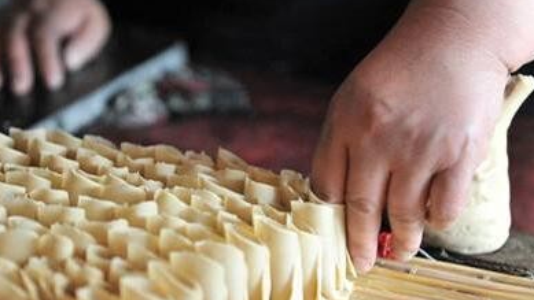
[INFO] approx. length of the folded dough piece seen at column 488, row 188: 9.0 cm.
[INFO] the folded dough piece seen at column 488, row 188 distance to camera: 79.1 cm.
